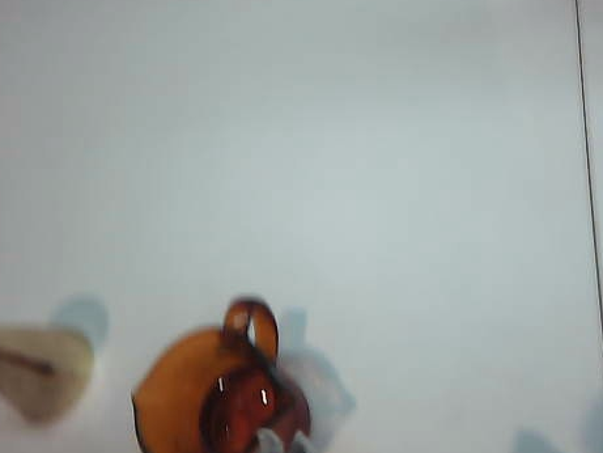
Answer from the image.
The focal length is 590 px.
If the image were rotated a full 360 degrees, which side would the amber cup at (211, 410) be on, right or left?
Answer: left
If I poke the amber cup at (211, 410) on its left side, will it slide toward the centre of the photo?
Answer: yes
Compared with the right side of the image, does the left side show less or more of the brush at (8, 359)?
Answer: more
